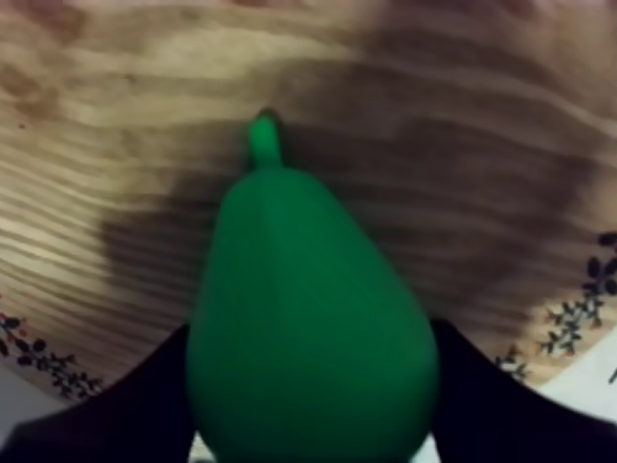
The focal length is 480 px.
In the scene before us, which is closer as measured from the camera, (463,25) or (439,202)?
(463,25)

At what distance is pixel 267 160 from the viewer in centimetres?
11.6

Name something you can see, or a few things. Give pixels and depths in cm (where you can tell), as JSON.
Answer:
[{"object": "board", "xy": [54, 160], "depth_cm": 12.6}, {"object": "pear", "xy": [306, 322]}]

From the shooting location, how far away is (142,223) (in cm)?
13.3

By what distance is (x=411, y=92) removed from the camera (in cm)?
11.4

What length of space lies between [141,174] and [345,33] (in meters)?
0.066

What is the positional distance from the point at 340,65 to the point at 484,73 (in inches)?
1.42

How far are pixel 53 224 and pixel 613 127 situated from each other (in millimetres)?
166

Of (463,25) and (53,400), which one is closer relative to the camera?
(463,25)

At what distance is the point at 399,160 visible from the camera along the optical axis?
0.400 ft

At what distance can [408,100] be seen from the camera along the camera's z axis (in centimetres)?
11.5

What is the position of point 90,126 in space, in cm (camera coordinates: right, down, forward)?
(-6.1, -2.9, 12.1)

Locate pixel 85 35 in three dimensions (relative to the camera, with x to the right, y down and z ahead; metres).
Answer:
(-0.060, -0.052, 0.110)

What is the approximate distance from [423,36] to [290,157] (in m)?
0.046

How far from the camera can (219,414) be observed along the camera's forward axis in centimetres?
9.3

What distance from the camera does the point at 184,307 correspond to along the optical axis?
14.5 cm

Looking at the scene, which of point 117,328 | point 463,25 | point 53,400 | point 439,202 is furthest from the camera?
point 53,400

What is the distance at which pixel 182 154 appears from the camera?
124 millimetres
